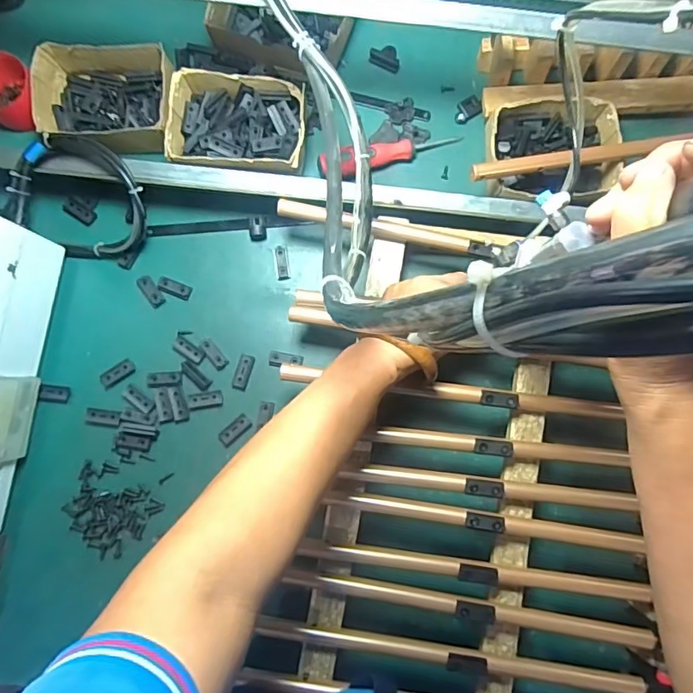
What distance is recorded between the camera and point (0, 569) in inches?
22.15

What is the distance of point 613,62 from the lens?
1.763 feet

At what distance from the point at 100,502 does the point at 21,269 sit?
248 millimetres

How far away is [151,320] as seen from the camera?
578 mm

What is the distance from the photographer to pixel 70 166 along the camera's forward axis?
559 millimetres

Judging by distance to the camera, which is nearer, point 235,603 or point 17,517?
point 235,603

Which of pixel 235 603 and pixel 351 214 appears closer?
pixel 235 603

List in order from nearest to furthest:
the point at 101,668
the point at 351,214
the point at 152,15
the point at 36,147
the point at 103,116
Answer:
1. the point at 101,668
2. the point at 351,214
3. the point at 36,147
4. the point at 103,116
5. the point at 152,15

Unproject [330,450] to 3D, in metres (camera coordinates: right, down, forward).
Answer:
(-0.011, 0.076, 0.384)

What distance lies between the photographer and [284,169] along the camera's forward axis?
53.9 centimetres

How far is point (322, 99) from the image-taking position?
0.435 metres

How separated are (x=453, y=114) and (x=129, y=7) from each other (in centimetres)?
44.4

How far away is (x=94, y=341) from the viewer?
58.2 centimetres

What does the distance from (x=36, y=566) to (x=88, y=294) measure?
0.948ft

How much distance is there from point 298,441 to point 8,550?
39.6 cm

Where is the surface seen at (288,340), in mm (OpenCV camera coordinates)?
(-62, -7, 567)

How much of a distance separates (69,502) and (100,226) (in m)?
0.301

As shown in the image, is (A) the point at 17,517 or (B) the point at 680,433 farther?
(A) the point at 17,517

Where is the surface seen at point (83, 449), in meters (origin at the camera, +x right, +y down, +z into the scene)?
(-0.276, 0.109, 0.568)

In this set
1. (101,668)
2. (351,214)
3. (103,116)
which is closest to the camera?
(101,668)

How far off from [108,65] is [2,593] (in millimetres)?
568

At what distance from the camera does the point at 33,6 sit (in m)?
0.628

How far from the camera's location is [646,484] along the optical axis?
0.900ft
